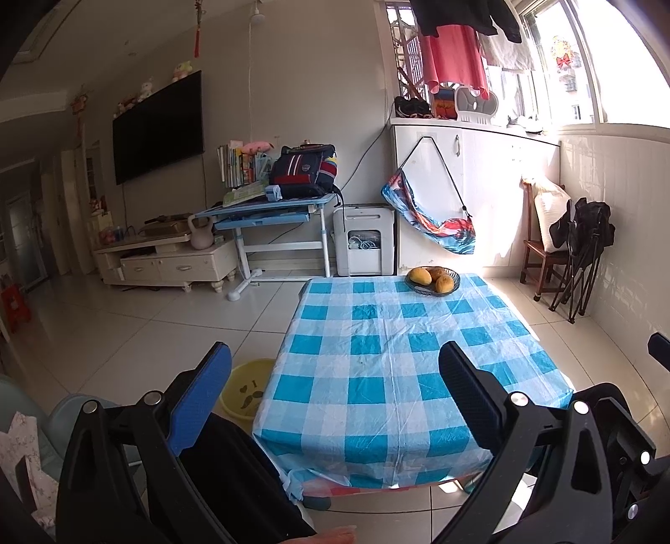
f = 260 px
Question: Estimate, in the real 3D scene, the distance from point column 500, row 85 to point column 220, row 182. Give it in cm.
Answer: 237.7

Question: Estimate the camera's range to point column 340, row 485. Give it in cm.
Answer: 31.1

Question: Which object has the greater depth, point column 393, row 352 or the fruit bowl?
Answer: fruit bowl

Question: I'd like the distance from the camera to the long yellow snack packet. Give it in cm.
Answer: No long yellow snack packet in this image.

